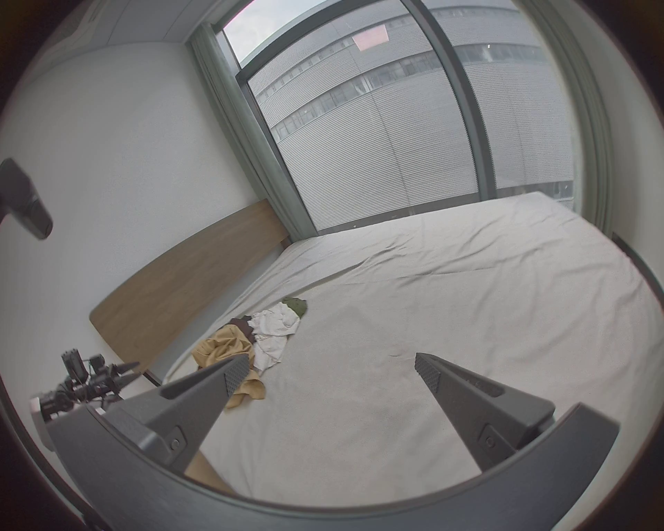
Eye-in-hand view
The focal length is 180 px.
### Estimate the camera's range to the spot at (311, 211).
153.5 cm

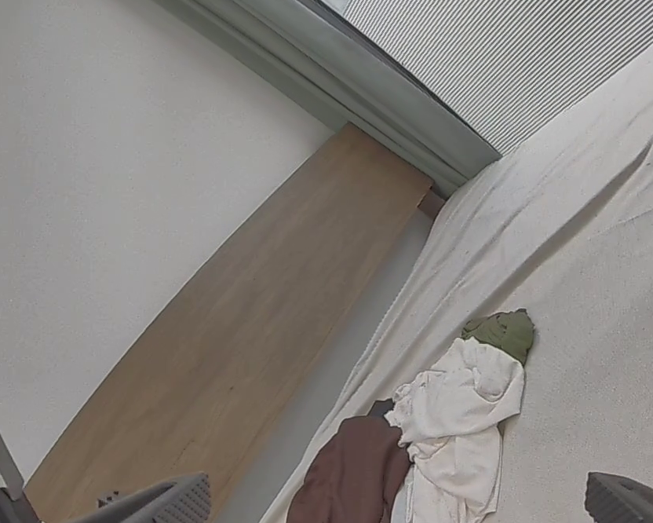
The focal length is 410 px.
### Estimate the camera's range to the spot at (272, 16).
125.9 cm

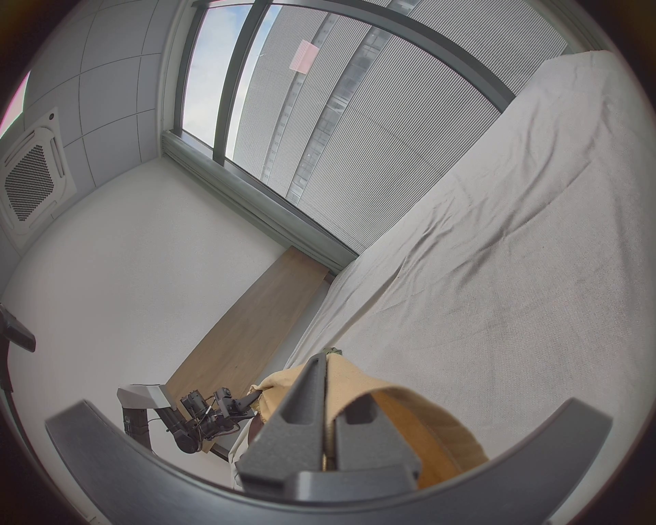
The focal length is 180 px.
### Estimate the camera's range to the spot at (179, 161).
133.7 cm

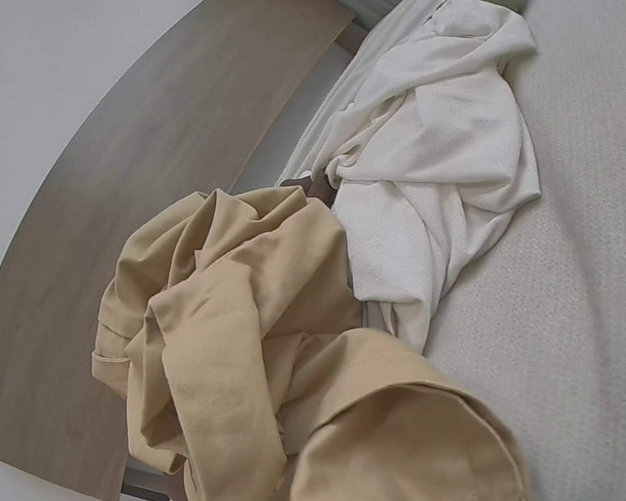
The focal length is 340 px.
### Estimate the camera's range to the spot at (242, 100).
87.2 cm

